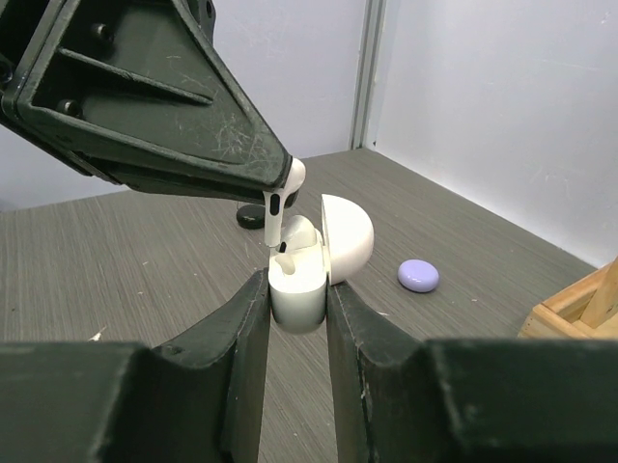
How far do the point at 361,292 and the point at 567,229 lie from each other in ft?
1.199

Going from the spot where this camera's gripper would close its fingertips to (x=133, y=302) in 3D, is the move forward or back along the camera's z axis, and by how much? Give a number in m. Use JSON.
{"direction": "forward", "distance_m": 0.264}

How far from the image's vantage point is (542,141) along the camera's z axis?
57.2 centimetres

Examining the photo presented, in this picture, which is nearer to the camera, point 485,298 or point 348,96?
point 485,298

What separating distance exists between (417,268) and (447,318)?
7.0 centimetres

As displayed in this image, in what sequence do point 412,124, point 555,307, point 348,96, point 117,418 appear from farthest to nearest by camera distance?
point 348,96, point 412,124, point 555,307, point 117,418

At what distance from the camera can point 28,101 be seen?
4.34 inches

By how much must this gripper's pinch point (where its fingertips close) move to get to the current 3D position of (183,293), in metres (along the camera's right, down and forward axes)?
(-0.134, 0.048, 0.281)

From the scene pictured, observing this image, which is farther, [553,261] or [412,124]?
[412,124]

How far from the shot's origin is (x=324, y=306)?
132 mm

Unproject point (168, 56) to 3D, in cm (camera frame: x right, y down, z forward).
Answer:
(-4.5, -6.0, 12.6)

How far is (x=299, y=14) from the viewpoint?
693 mm

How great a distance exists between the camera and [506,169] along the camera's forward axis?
2.069 feet

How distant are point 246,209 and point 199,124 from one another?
1.453 feet

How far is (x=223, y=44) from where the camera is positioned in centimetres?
65.2

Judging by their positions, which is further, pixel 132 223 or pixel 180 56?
pixel 132 223

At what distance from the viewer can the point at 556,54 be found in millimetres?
526

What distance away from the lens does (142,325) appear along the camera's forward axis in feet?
1.270

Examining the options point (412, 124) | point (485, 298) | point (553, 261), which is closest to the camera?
point (485, 298)

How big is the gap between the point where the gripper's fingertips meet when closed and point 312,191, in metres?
0.528

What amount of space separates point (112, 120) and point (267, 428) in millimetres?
267

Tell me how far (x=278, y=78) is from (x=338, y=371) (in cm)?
72.5

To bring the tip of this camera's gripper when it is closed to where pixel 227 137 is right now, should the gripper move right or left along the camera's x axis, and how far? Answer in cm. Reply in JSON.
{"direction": "left", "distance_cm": 2.2}

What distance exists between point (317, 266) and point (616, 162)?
1.853ft

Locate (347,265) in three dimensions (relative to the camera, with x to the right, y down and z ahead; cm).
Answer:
(1.4, 1.0, 12.5)

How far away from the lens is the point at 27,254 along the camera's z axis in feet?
1.557

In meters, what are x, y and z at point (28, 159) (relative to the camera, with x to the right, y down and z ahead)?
(-0.435, -0.121, 0.593)
